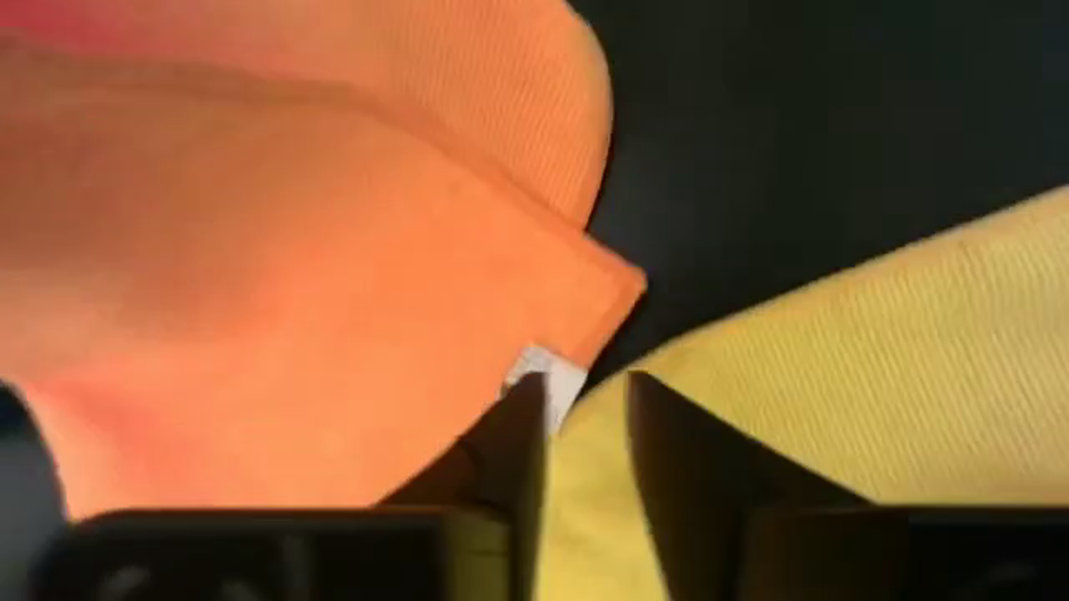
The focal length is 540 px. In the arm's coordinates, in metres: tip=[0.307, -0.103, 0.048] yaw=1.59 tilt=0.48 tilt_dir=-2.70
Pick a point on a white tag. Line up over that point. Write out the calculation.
White tag: pixel (565, 376)
Spot straight below the gripper: (611, 384)
Error right in the image ≈ -0.013 m
Error up in the image ≈ 0.003 m
Image right, in the arm's axes = (cos(yaw), sin(yaw)) = (cos(1.59), sin(1.59)) = (-0.019, 1.000)
Image up, in the arm's axes = (-sin(yaw), cos(yaw)) = (-1.000, -0.019)
Move = error right * image right + error up * image up = -0.013 * (-0.019, 1.000) + 0.003 * (-1.000, -0.019) = (-0.003, -0.013) m
New position = tip + move = (0.307, -0.103) + (-0.003, -0.013) = (0.304, -0.116) m
Length of the move = sqrt((-0.003)^2 + (-0.013)^2) = 0.013 m
Lined up already (within 0.02 m)? 0.013 < 0.02, so yes
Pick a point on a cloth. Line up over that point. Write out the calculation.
Cloth: pixel (889, 374)
Spot straight below the gripper: (611, 384)
Error right in the image ≈ 0.077 m
Error up in the image ≈ 0.004 m
Image right, in the arm's axes = (cos(yaw), sin(yaw)) = (cos(1.59), sin(1.59)) = (-0.019, 1.000)
Image up, in the arm's axes = (-sin(yaw), cos(yaw)) = (-1.000, -0.019)
Move = error right * image right + error up * image up = 0.077 * (-0.019, 1.000) + 0.004 * (-1.000, -0.019) = (-0.005, 0.077) m
New position = tip + move = (0.307, -0.103) + (-0.005, 0.077) = (0.302, -0.026) m
Length of the move = sqrt((-0.005)^2 + 0.077^2) = 0.077 m
Lined up already (within 0.02 m)? 0.077 >= 0.02, so no
